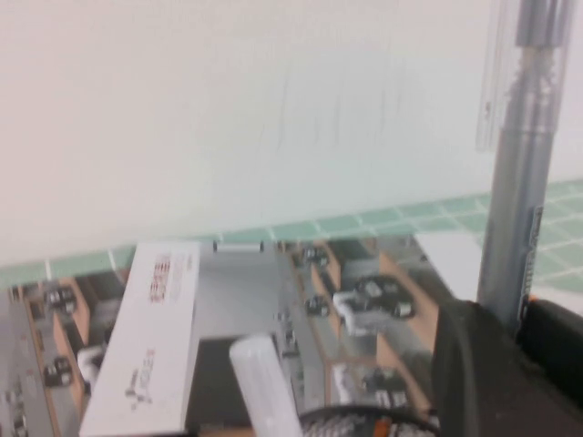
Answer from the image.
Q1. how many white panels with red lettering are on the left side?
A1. There is one white panel with red lettering.

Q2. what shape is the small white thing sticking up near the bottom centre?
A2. cylinder, slightly tapered

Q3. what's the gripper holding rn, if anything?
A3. a long grey rod, pen-like

Q4. Depth to the spot at pixel (422,137), please. Give it in inches. Say it as you would aloud.
A4. twenty-one inches

Q5. What's the depth to the spot at pixel (359,80)? Give it in inches. Say it as you would aloud.
A5. nineteen inches

Q6. Tell me which of the grey pen at pixel (518,182) and the spot at pixel (20,270) sits nearer to the lens.
A6. the grey pen at pixel (518,182)

